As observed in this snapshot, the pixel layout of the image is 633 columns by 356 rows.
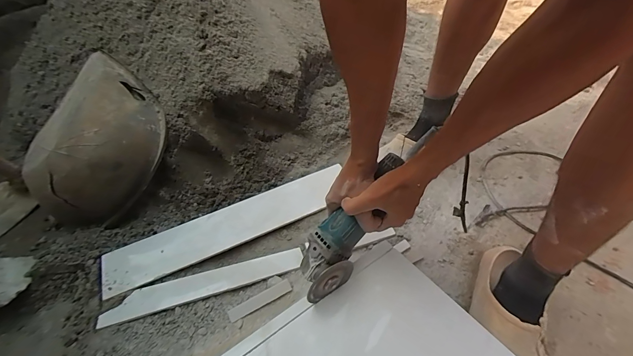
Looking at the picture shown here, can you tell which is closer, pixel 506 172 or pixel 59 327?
pixel 59 327

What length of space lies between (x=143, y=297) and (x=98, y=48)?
661 mm

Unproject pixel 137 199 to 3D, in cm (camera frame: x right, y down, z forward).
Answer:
(-41.6, 5.0, 74.3)

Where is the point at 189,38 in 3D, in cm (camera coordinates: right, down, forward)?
(-31.4, -34.3, 80.5)

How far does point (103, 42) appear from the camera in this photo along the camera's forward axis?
850 millimetres

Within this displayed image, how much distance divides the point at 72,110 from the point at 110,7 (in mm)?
337

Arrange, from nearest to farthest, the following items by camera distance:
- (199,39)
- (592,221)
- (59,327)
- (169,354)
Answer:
(592,221) → (169,354) → (59,327) → (199,39)

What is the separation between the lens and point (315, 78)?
0.951 m

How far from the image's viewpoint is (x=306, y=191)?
79.7cm

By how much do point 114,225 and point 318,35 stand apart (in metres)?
0.718

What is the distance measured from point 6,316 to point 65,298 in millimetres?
101

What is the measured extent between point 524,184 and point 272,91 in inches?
24.99

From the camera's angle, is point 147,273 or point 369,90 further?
point 147,273

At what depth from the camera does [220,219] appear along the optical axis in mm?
762

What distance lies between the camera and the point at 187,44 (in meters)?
0.799

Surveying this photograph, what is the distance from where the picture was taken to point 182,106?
77.6 centimetres

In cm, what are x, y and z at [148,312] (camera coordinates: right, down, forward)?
(-32.1, 25.8, 60.6)

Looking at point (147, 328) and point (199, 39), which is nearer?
point (147, 328)

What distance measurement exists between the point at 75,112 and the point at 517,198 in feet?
3.244

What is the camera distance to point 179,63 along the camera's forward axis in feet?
2.576

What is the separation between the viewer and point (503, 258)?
567mm

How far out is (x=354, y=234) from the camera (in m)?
0.514

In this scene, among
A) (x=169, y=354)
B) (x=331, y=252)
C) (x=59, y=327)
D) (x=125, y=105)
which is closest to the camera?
(x=331, y=252)
